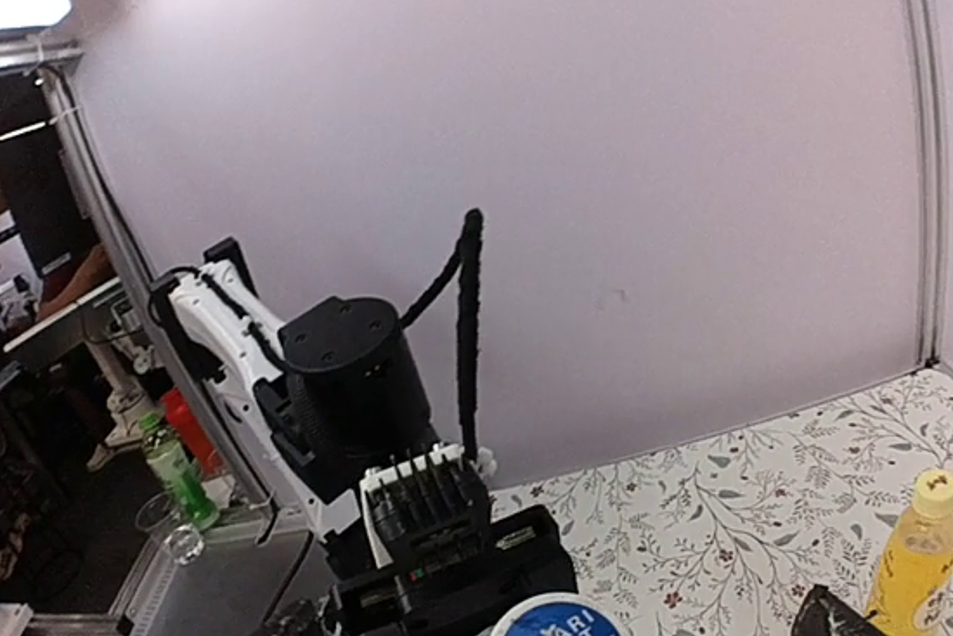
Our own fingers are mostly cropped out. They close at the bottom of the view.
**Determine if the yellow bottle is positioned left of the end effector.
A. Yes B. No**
B

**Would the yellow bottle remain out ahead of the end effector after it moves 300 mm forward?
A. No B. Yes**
A

